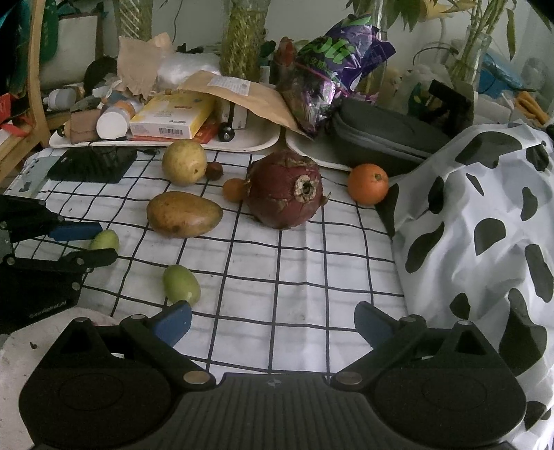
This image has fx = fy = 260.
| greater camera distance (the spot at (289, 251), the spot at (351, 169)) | spot at (351, 169) |
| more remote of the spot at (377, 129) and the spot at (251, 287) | spot at (377, 129) |
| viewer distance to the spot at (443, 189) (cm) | 23.1 |
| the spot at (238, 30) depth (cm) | 32.0 |
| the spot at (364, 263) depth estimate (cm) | 24.8 |
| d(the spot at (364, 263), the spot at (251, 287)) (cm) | 11.5 |
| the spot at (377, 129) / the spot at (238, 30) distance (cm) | 28.3 |
